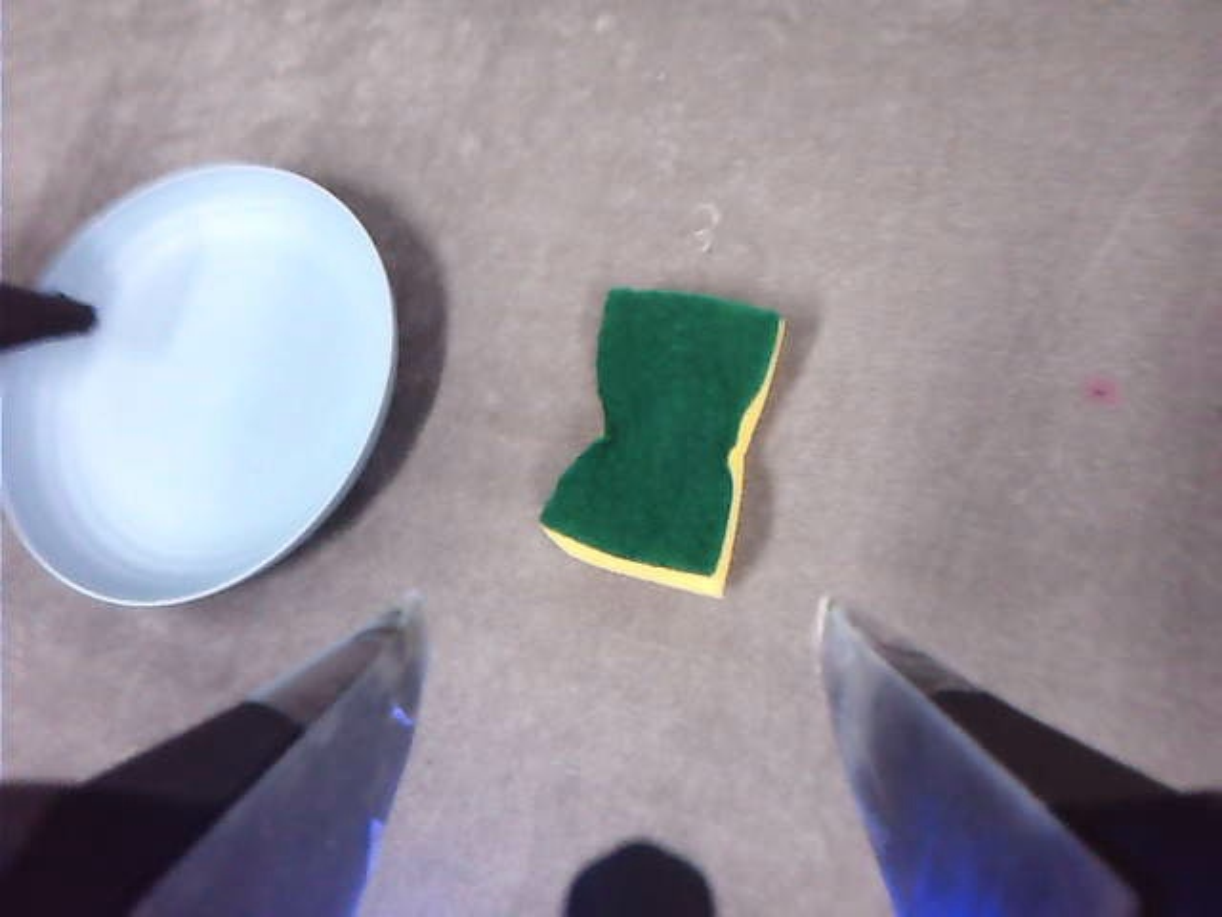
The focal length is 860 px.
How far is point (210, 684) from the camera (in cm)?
36.3
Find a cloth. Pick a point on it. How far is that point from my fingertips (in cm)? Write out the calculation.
Where the fingertips would meet: pixel (625, 621), depth ≈ 13.4 cm
Cloth: pixel (671, 438), depth ≈ 29.9 cm
Forward = object depth − fingertip depth = 29.9 − 13.4 = 16.5 cm
Right of the fingertips ≈ 1.6 cm
Down from the fingertips ≈ -3.2 cm
Distance = √(forward² + right² + down²) = √(16.5² + 1.6² + (-3.2)²) = 16.9 cm
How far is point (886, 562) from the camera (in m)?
0.298
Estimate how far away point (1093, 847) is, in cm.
5.7
